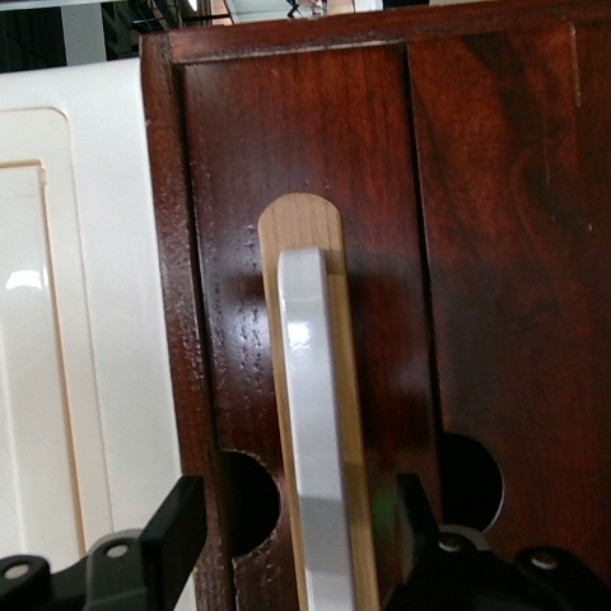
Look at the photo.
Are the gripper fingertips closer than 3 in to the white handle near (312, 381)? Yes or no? yes
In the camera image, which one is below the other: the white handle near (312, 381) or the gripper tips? the gripper tips
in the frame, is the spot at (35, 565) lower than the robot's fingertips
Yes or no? yes
